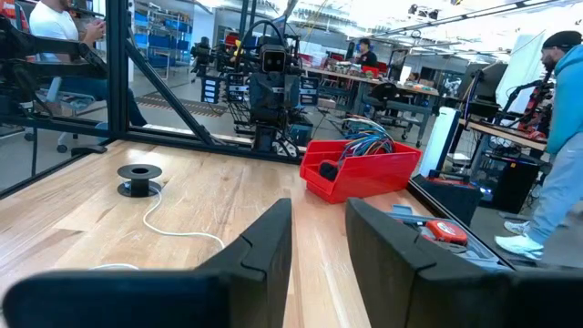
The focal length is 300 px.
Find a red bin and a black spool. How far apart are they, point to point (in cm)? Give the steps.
Red bin: pixel (373, 174), depth ≈ 60.4 cm
Black spool: pixel (138, 172), depth ≈ 47.8 cm
Difference in the image plane ≈ 41.4 cm
Depth difference = 60.4 - 47.8 = 12.6 cm
Straight-line distance = √(difference in the image plane² + depth difference²) = √(41.4² + 12.6²) = 43.3 cm
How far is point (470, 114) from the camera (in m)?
3.40
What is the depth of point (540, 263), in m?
2.02
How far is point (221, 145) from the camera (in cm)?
72.6
